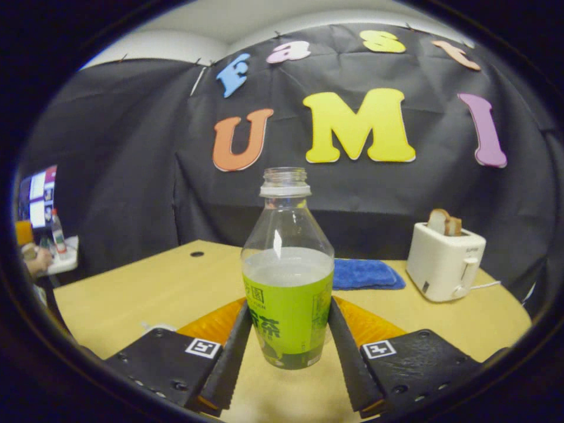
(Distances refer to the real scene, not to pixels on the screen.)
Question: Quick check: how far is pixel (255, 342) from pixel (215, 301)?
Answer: 16.3 centimeters

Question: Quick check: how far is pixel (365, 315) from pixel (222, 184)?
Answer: 85.1 centimeters

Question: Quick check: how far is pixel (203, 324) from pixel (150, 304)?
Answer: 37.4 centimeters

